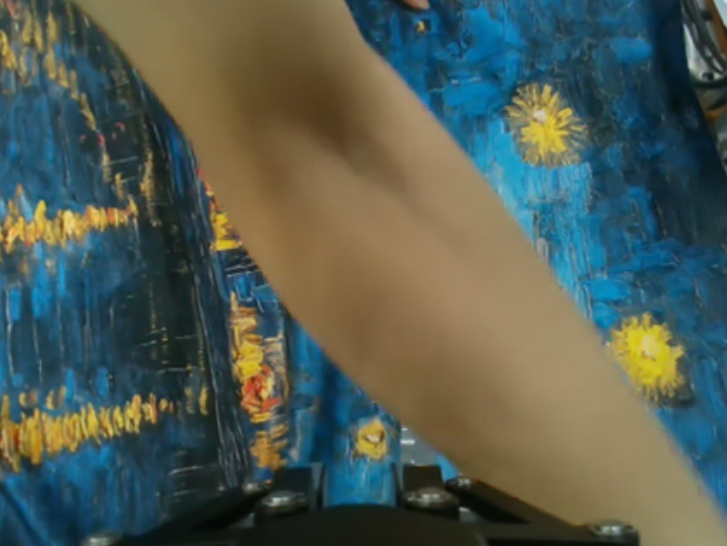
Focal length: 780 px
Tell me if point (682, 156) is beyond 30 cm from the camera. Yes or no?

Yes.

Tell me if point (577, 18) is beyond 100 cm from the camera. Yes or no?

No.

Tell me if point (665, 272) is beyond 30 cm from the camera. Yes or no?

Yes.

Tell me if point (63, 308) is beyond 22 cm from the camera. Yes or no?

Yes.

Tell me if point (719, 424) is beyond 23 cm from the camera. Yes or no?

Yes.

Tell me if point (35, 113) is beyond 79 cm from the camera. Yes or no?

No.

